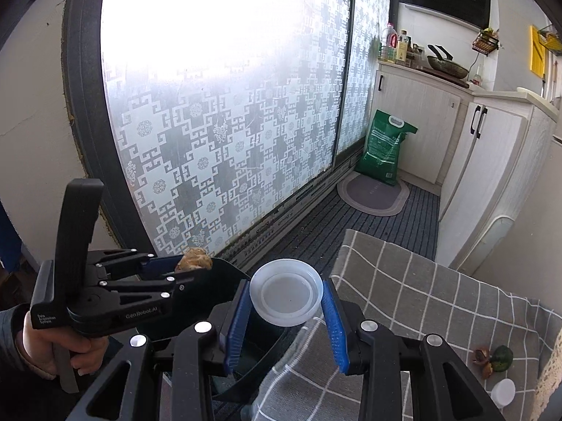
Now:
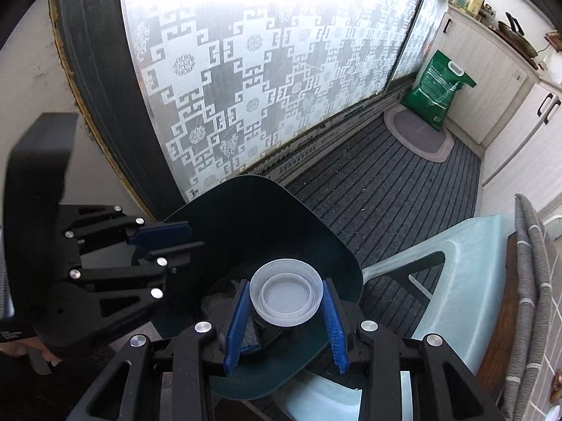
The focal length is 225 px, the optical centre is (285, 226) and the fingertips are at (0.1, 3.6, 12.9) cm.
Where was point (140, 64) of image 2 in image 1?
[133, 188]
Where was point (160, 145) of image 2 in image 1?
[150, 240]
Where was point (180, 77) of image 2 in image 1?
[158, 194]
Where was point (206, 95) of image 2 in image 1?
[176, 204]
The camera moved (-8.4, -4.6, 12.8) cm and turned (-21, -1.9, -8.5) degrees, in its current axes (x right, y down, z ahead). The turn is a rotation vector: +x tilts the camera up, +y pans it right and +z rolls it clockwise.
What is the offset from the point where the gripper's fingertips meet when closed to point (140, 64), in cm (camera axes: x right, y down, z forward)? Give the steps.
Same point in image 1: (133, 188)
Lens distortion: too large to triangulate
Estimated depth ≈ 14.8 cm
Right of the camera ≈ -14.9 cm
Down from the camera ≈ -16.7 cm
Offset = (right, down, depth) − fingertips = (-14.9, -16.7, 14.8) − (0.1, 3.6, 12.9) = (-15.0, -20.3, 1.9) cm
Would the fingertips close on that exact spot? no
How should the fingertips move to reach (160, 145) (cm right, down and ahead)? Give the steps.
Same point in image 1: (150, 240)
Lens distortion: too large to triangulate
Estimated depth ≈ 25.3 cm
Right of the camera ≈ -16.7 cm
Down from the camera ≈ -10.9 cm
Offset = (right, down, depth) − fingertips = (-16.7, -10.9, 25.3) − (0.1, 3.6, 12.9) = (-16.8, -14.5, 12.4) cm
Would the fingertips close on that exact spot? no
